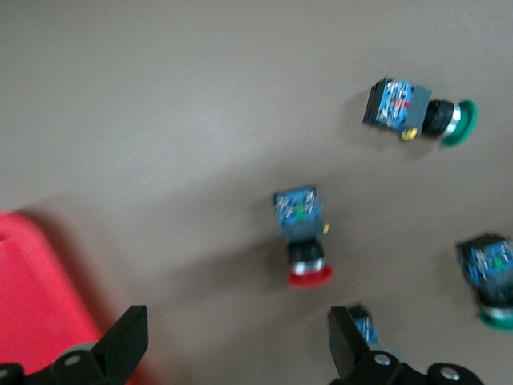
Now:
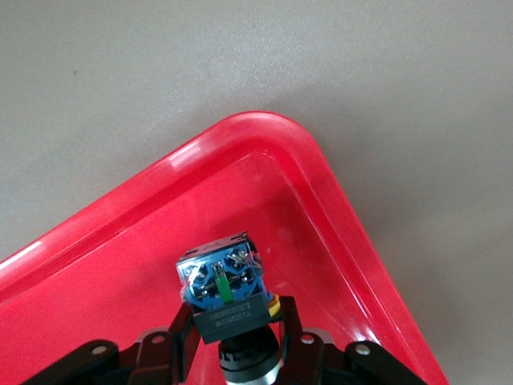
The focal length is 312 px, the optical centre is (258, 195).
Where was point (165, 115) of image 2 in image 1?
out of view
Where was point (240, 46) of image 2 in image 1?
[16, 164]
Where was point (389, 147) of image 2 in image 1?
[125, 243]
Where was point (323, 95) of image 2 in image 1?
[76, 203]
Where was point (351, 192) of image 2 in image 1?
[97, 273]
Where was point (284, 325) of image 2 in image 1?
on the gripper
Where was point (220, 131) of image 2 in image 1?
out of view
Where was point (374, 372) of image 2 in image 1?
on the gripper
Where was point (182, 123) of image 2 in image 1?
out of view
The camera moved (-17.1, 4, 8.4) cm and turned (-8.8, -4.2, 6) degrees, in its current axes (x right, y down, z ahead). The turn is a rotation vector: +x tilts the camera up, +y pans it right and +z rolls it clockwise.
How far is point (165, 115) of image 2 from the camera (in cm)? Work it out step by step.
Same point in image 1: out of view, so can't triangulate
Depth by eye ≈ 18.2 cm
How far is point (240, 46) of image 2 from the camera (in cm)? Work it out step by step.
Same point in image 1: (16, 164)
Lens distortion: small
Corrected for the turn = (16, 164) rotated by (8.8, 4.2, -6) degrees = (42, 141)
Parallax in x = 42 − 240 = -198 px
Pixels from centre = 42 − 258 = -216 px
Depth = (focal length × move right − pixels from centre × move ahead) / parallax = (312 × (-17.1) − (-216) × 8.4) / (-198) = (-5335.2 − (-1814.4)) / (-198) = -3520.8 / (-198) = 17.8 cm
